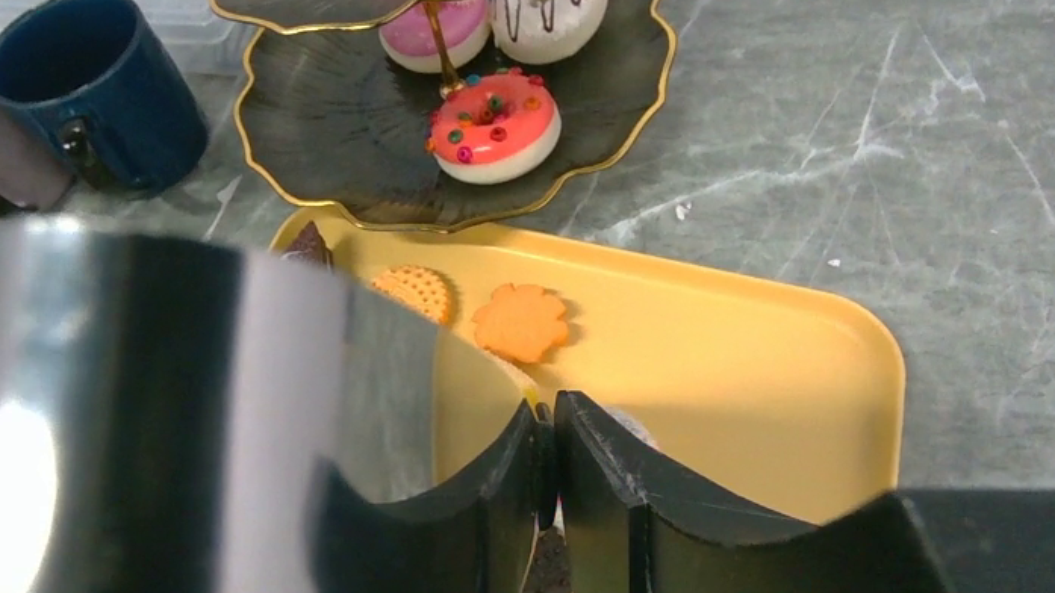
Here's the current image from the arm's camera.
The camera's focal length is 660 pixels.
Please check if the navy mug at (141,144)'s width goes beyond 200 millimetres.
No

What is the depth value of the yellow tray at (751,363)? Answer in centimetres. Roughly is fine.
30 centimetres

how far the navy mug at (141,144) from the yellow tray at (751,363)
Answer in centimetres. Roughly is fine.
34 centimetres

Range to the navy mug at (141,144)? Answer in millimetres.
369 millimetres

